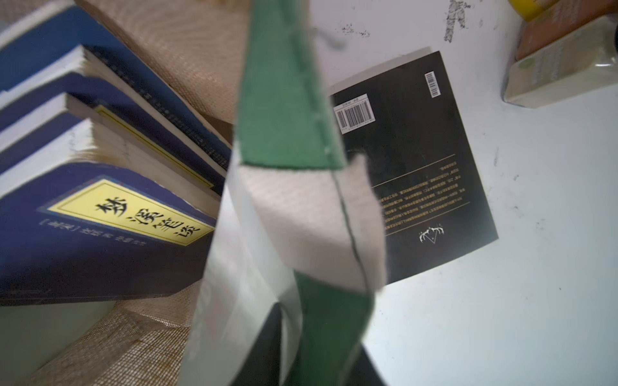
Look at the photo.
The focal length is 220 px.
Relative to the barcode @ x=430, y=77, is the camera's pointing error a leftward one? Yes
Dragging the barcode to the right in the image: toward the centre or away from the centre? Away from the centre
